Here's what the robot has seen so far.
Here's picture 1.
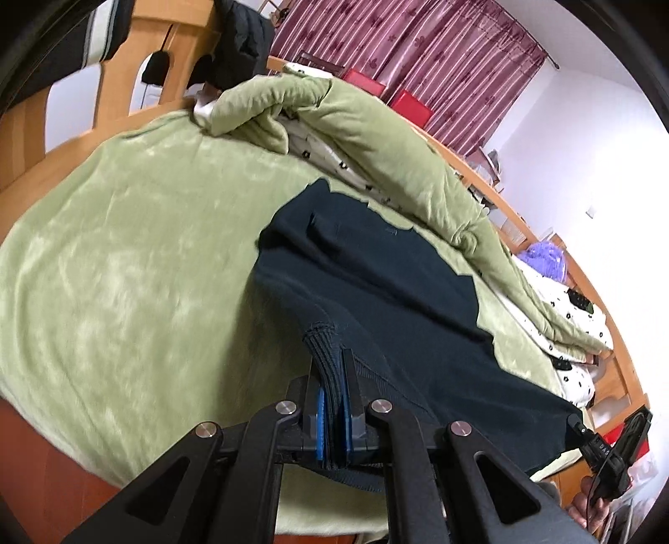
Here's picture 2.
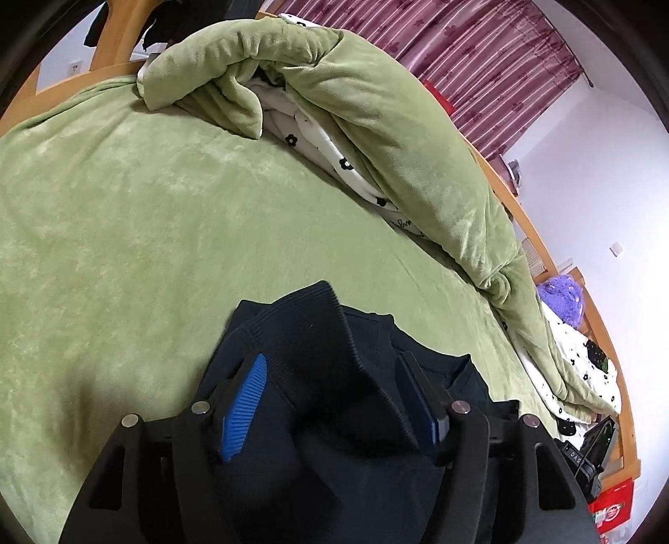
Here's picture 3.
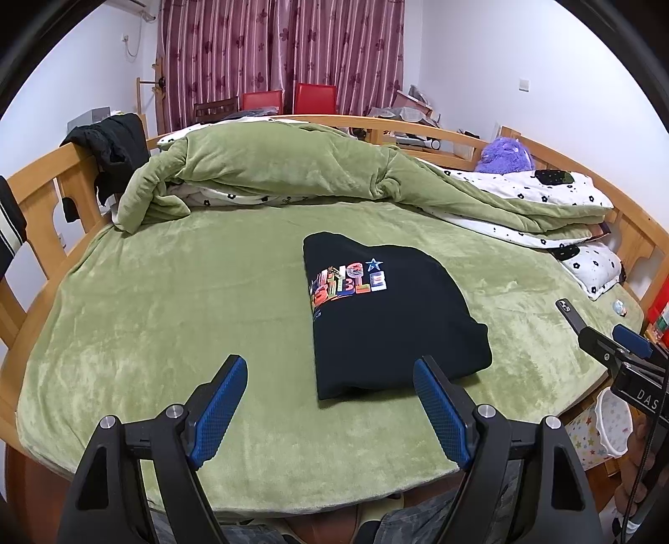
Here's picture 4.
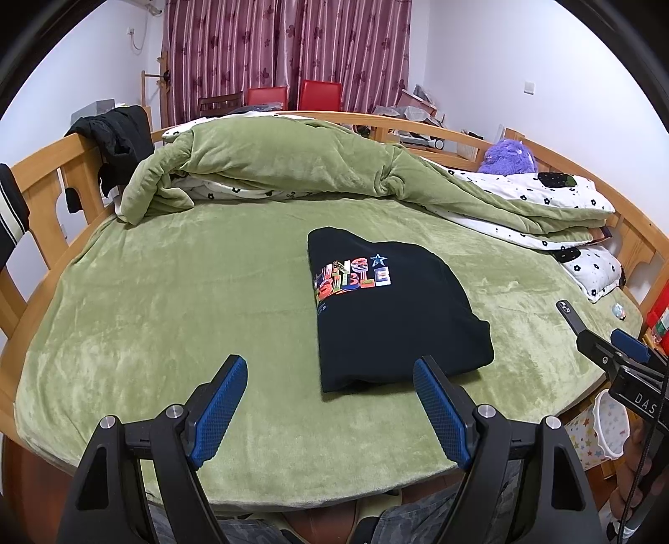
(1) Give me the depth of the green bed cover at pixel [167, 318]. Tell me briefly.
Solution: The green bed cover at pixel [167, 318] sits about 39.9 centimetres away.
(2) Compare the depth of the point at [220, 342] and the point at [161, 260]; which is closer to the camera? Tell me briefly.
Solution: Looks like the point at [220, 342].
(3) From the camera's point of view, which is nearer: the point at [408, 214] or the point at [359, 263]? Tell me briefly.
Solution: The point at [359, 263], I think.
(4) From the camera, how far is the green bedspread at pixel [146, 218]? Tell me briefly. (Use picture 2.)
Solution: Looks like 19.8 centimetres.
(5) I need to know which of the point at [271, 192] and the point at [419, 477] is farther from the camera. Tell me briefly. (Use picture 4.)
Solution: The point at [271, 192] is farther.
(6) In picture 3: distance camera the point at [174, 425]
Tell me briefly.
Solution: 7.0 centimetres, roughly.
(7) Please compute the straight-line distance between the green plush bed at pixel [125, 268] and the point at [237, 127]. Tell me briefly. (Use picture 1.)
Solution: Straight line: 56.1 centimetres.
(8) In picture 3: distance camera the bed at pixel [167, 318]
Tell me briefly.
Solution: Roughly 41.3 centimetres.
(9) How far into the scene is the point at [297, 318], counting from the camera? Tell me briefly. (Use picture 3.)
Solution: Roughly 43.5 centimetres from the viewpoint.
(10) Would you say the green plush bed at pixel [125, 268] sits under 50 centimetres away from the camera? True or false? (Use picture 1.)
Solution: true
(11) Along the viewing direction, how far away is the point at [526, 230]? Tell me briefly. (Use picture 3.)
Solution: The depth is 71.5 centimetres.
